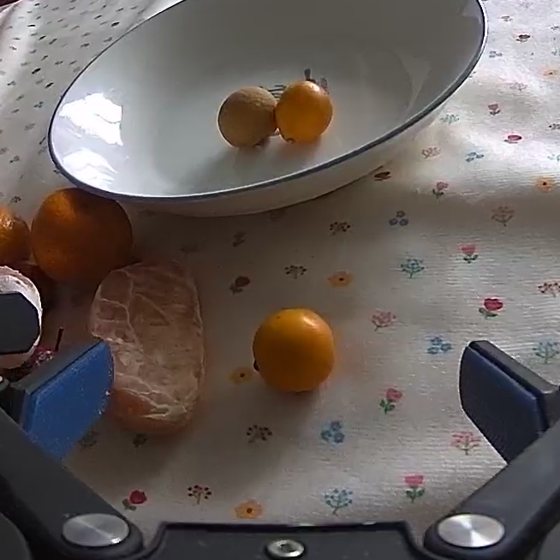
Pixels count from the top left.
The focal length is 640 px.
Q1. What's the depth to the small orange fruit at [292, 345]?
A: 18.1 centimeters
B: 8.5 centimeters
A1. A

Q2. will need to grip the small orange fruit at [292, 345], how wide is it
A: 4.0 centimeters
B: 6.6 centimeters
C: 2.4 centimeters
A2. C

Q3. What depth would a depth sensor at the camera report for the bowl?
A: 101.2 centimeters
B: 31.5 centimeters
C: 17.6 centimeters
D: 56.4 centimeters
A3. B

